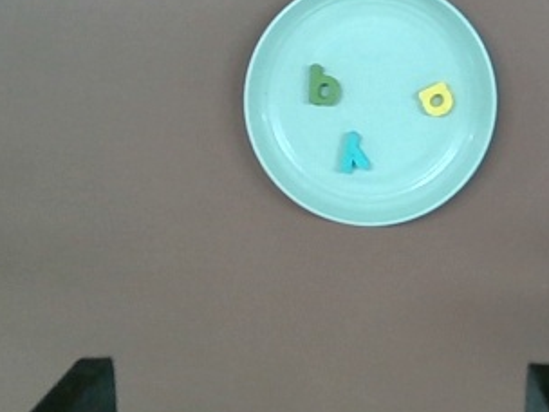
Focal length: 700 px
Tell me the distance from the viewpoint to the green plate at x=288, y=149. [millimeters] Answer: 573mm
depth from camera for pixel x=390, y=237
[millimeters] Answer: 588mm
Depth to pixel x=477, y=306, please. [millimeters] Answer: 591mm
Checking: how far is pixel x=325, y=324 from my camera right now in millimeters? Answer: 616mm
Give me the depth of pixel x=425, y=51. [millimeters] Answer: 540mm
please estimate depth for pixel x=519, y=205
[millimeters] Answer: 564mm
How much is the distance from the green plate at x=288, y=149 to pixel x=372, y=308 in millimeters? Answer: 156mm
